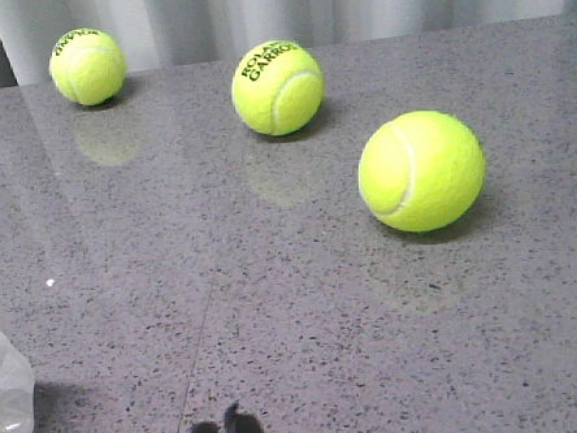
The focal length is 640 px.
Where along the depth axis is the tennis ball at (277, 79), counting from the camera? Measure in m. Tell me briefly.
Approximately 0.451 metres.
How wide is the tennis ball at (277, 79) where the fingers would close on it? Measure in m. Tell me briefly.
Best guess: 0.065 metres.
